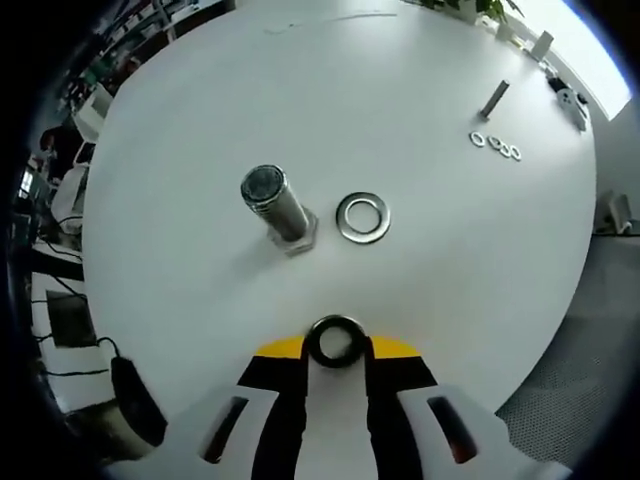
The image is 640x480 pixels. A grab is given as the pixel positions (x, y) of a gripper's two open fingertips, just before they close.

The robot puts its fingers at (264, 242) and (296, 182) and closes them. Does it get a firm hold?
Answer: Yes

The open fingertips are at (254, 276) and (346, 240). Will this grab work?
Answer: No

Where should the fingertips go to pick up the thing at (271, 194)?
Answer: [[251, 240], [316, 189]]

